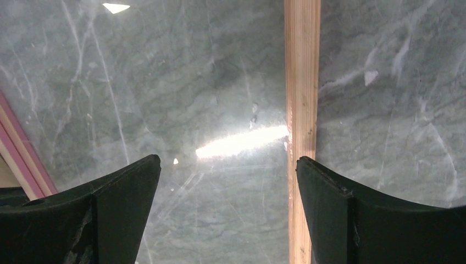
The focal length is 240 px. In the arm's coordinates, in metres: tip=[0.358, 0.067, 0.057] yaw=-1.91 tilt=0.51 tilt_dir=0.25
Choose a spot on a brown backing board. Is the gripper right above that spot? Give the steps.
Brown backing board: pixel (300, 27)
Going straight down, the gripper lands at: (248, 129)
Error right in the image ≈ 0.033 m
Error up in the image ≈ 0.075 m
Image right, in the arm's axes = (cos(yaw), sin(yaw)) = (cos(-1.91), sin(-1.91)) = (-0.333, -0.943)
Image up, in the arm's axes = (-sin(yaw), cos(yaw)) = (0.943, -0.333)
Move = error right × image right + error up × image up = 0.033 × (-0.333, -0.943) + 0.075 × (0.943, -0.333) = (0.060, -0.056) m
New position = tip + move = (0.358, 0.067) + (0.060, -0.056) = (0.418, 0.011) m
Distance to move = √(0.060² + (-0.056)²) = 0.082 m
Lined up (within 0.02 m)? 0.082 ≥ 0.02, so no
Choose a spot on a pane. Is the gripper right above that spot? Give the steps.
Pane: pixel (143, 81)
Going straight down, the gripper lands at: (248, 129)
Error right in the image ≈ -0.089 m
Error up in the image ≈ 0.033 m
Image right, in the arm's axes = (cos(yaw), sin(yaw)) = (cos(-1.91), sin(-1.91)) = (-0.333, -0.943)
Image up, in the arm's axes = (-sin(yaw), cos(yaw)) = (0.943, -0.333)
Move = error right × image right + error up × image up = -0.089 × (-0.333, -0.943) + 0.033 × (0.943, -0.333) = (0.061, 0.073) m
New position = tip + move = (0.358, 0.067) + (0.061, 0.073) = (0.419, 0.140) m
Distance to move = √(0.061² + 0.073²) = 0.095 m
Lined up (within 0.02 m)? 0.095 ≥ 0.02, so no
